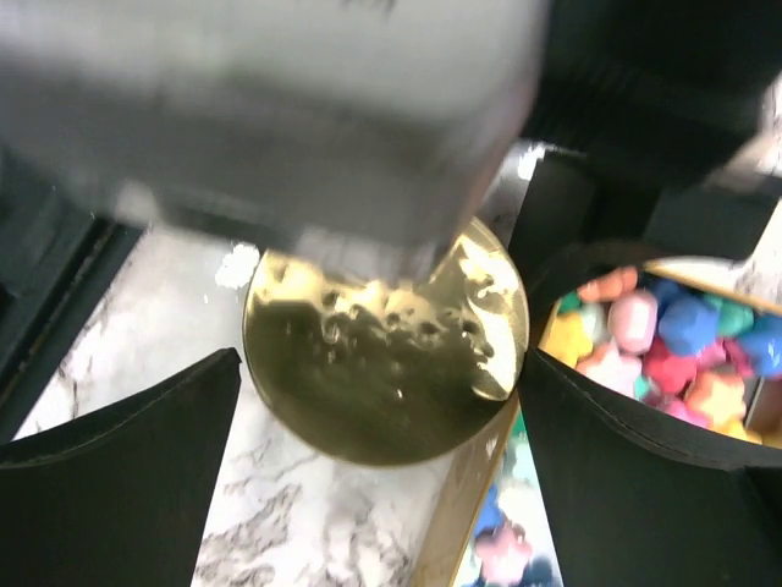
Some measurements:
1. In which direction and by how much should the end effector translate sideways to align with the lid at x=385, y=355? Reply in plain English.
Close to 0.4 centimeters to the right.
